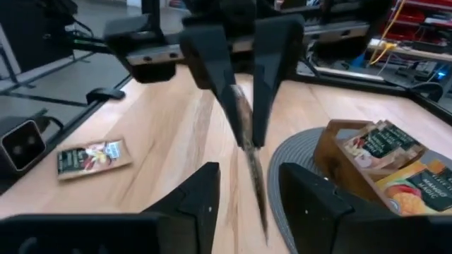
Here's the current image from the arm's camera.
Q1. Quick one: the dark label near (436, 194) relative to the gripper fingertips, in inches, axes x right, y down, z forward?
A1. (7.5, 1.8, 4.4)

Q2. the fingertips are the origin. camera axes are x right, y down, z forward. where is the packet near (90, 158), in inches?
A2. (-6.8, 0.7, 6.4)

